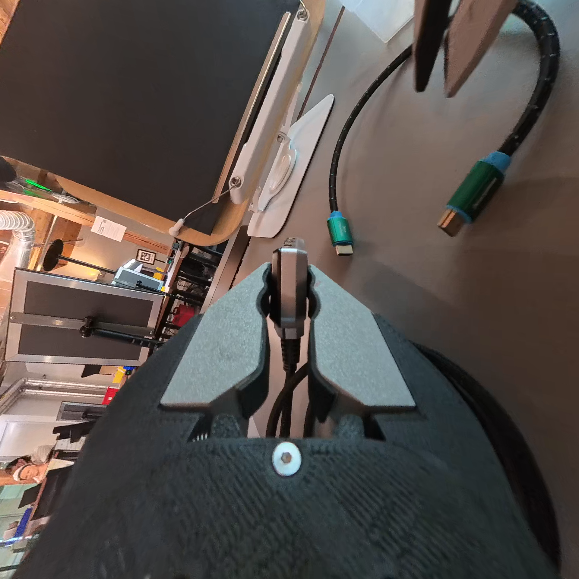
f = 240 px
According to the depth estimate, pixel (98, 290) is 62.2 cm from the camera.
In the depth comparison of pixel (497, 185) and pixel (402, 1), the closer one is pixel (497, 185).
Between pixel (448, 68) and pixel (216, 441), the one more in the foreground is pixel (216, 441).
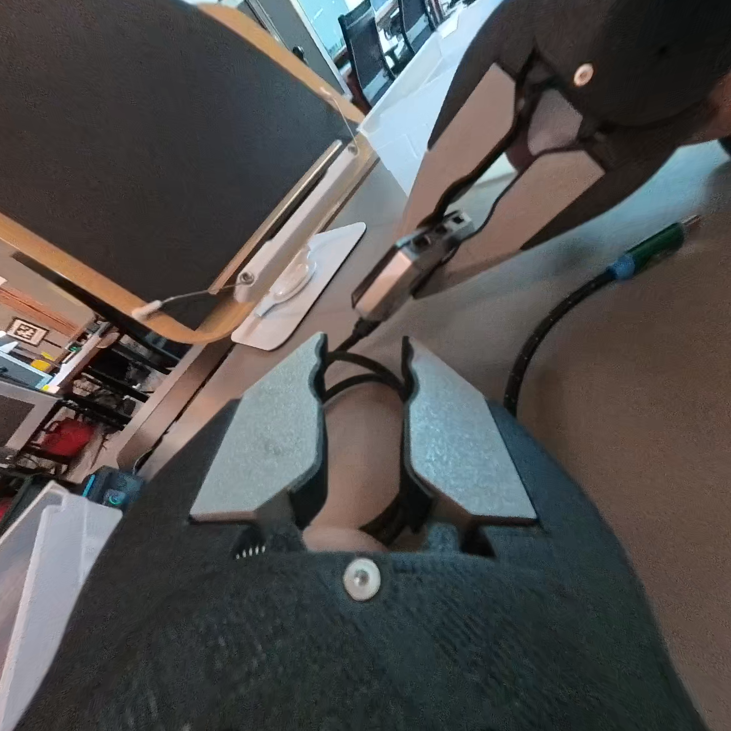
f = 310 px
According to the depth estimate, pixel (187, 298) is 25.8 cm from the camera.
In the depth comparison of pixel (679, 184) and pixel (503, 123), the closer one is pixel (503, 123).
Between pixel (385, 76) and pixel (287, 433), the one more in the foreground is pixel (287, 433).
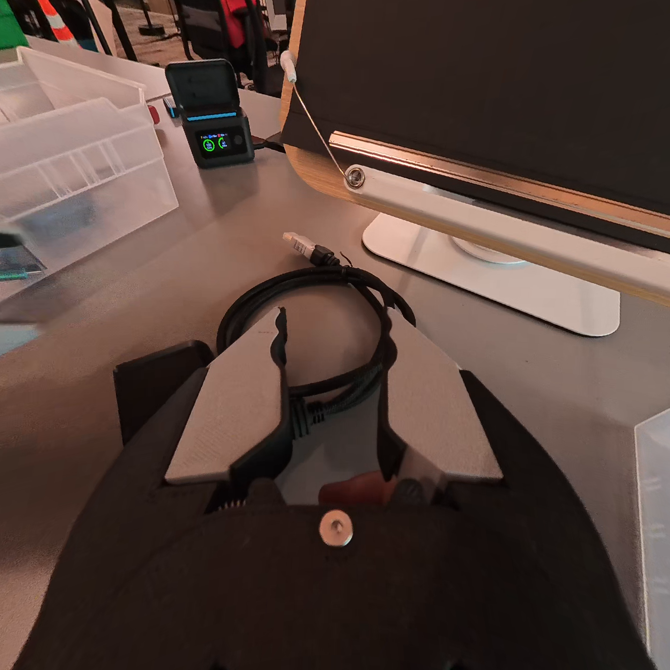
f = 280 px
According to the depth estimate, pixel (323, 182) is 19.6 cm from the camera.
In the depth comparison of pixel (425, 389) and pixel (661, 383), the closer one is pixel (425, 389).
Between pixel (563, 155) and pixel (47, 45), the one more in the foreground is pixel (563, 155).
